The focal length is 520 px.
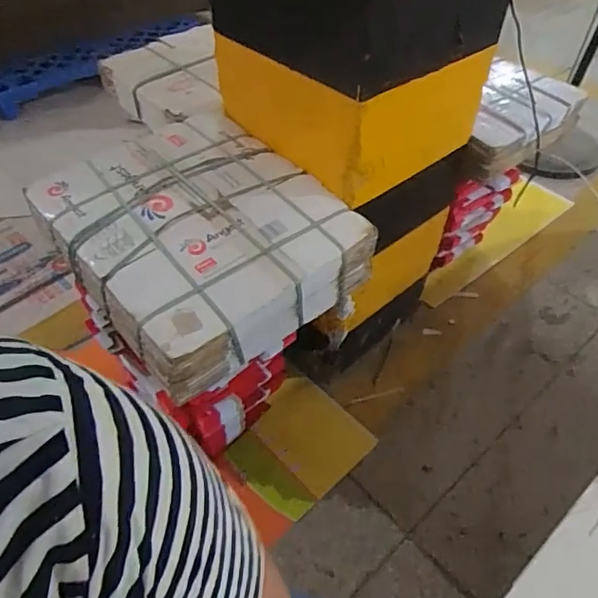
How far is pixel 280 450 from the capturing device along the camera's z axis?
4.272 feet

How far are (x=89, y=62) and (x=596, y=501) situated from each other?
244.1 cm

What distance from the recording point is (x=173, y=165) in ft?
3.34

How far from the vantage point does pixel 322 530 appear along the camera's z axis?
1.17 m

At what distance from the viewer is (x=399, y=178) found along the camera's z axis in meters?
1.03

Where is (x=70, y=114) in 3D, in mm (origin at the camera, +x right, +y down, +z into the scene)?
(-961, -776, 2202)

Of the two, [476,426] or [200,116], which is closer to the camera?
[200,116]

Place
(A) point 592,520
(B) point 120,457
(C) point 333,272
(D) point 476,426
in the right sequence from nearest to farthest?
1. (B) point 120,457
2. (A) point 592,520
3. (C) point 333,272
4. (D) point 476,426

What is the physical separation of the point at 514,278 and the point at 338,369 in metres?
0.69

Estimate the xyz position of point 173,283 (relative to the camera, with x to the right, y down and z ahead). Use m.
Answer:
(-0.245, -0.030, 1.021)

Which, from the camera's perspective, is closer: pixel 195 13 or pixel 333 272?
pixel 333 272

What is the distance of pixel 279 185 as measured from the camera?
3.273ft

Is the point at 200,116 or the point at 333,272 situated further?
the point at 200,116

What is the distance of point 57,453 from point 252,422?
118.3 cm

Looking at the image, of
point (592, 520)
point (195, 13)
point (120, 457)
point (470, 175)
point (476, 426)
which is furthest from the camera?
point (195, 13)

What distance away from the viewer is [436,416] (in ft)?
4.50

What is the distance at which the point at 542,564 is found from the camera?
493 millimetres

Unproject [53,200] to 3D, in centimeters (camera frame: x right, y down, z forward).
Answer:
(-44.4, -17.8, 94.8)

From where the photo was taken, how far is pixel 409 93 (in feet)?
2.97

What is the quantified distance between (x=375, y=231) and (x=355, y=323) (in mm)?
384

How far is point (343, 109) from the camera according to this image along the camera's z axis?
2.896 feet

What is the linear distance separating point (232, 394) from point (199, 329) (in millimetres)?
399

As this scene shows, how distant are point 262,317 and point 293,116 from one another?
369 millimetres
